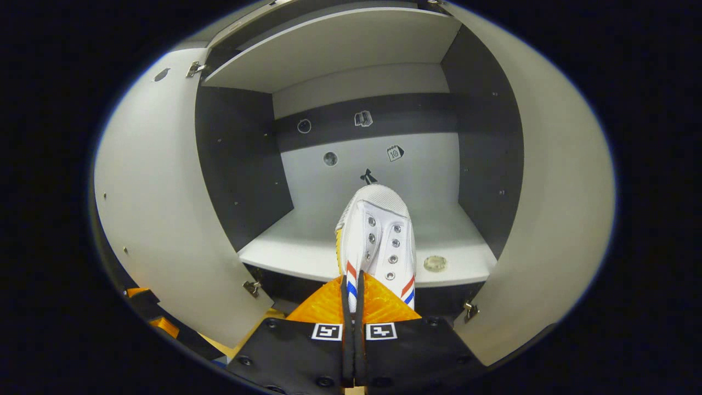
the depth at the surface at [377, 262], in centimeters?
It's roughly 14.7 cm from the lens.
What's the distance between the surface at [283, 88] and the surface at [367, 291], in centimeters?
Roughly 57.3 cm.
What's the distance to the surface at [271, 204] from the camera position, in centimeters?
Maybe 44.2 cm.
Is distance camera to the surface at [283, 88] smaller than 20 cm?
no
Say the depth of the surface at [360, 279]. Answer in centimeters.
12.2 cm from the camera.
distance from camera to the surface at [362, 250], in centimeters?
It's 14.0 cm away.
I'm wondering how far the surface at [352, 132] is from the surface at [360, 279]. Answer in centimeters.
About 39.2 cm apart.
